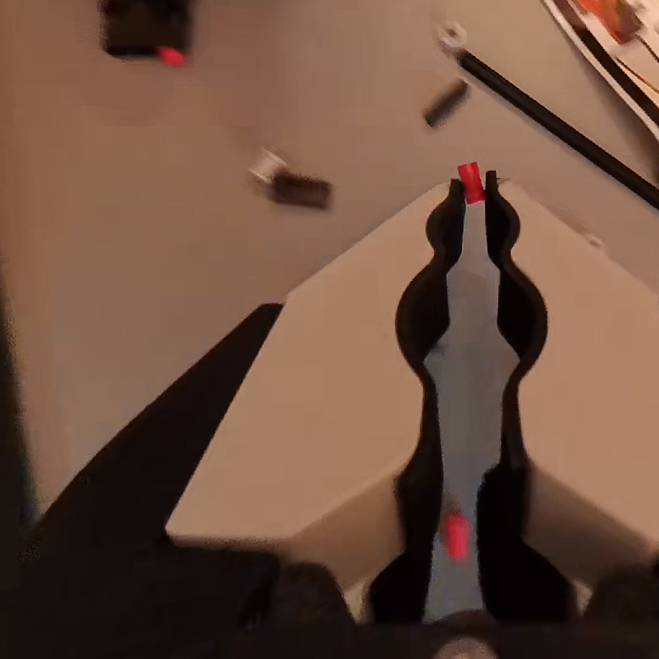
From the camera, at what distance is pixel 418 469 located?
0.073 meters

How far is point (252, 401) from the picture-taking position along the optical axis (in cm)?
8.5

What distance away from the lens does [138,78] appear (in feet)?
0.642

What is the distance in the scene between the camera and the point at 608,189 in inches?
6.54

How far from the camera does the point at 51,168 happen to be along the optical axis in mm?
199

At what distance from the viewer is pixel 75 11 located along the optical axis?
0.657 feet
